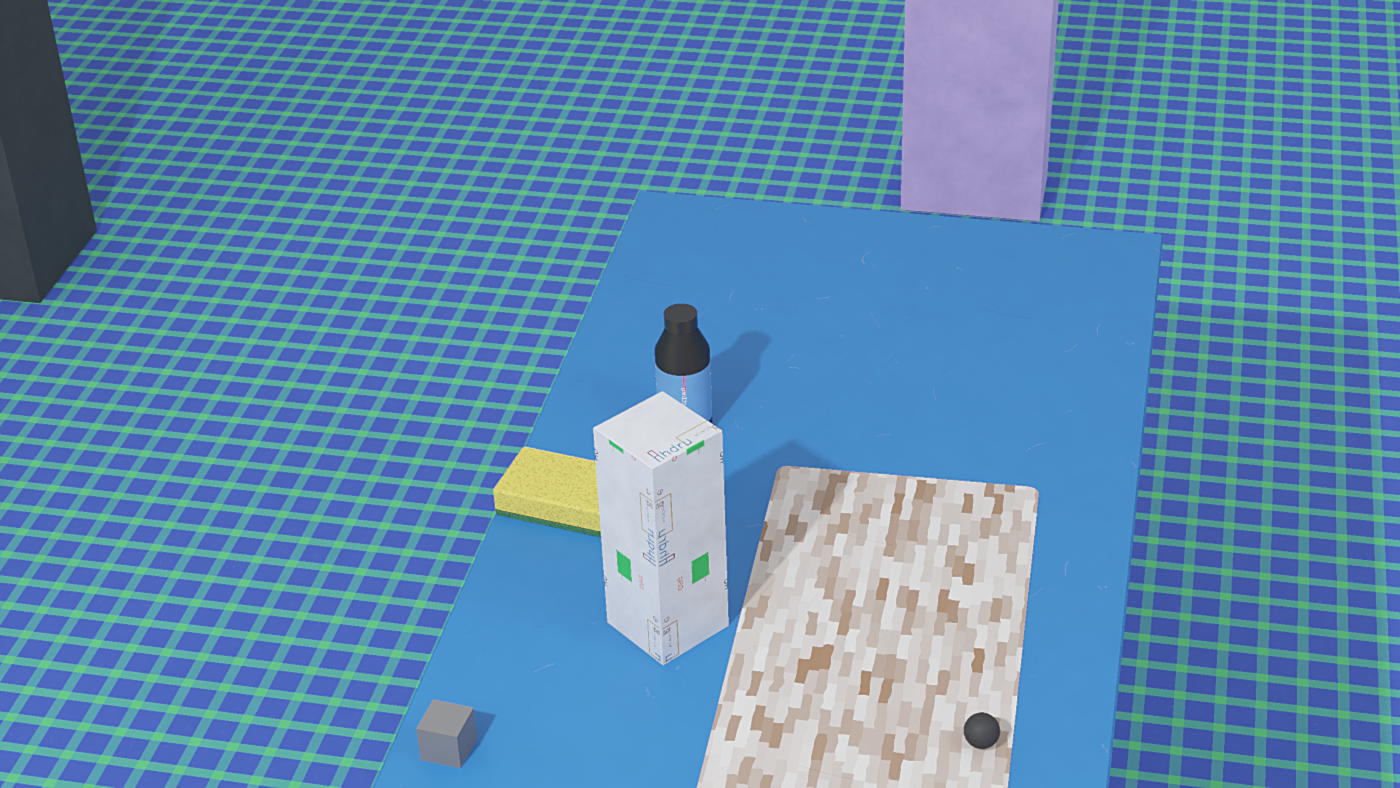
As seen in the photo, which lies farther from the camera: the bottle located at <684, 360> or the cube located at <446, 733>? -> bottle
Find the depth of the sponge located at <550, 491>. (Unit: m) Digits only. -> 2.02
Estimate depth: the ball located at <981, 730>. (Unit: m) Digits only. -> 1.77
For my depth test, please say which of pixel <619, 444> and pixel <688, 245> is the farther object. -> pixel <688, 245>
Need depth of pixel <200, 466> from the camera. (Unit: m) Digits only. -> 3.12
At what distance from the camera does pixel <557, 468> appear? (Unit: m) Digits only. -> 2.04
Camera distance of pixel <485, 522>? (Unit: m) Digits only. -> 3.01
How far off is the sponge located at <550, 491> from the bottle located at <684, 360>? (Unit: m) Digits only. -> 0.17
